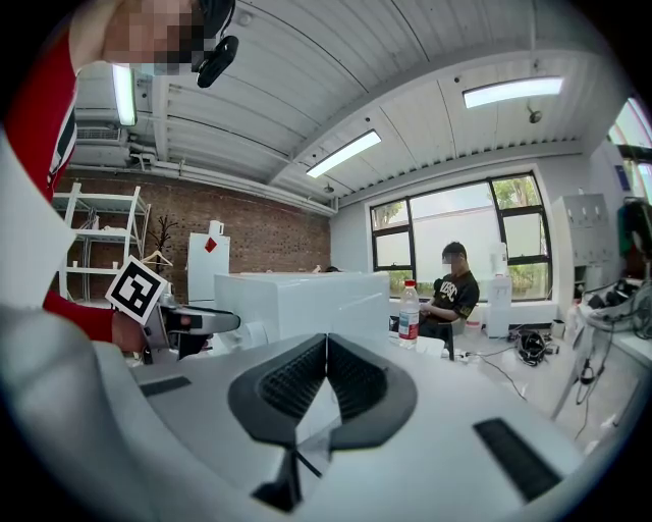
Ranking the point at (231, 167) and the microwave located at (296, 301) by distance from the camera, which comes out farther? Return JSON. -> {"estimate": "point at (231, 167)"}
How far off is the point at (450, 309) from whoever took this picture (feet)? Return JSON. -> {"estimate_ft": 3.1}
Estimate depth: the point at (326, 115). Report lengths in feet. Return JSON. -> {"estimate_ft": 4.6}
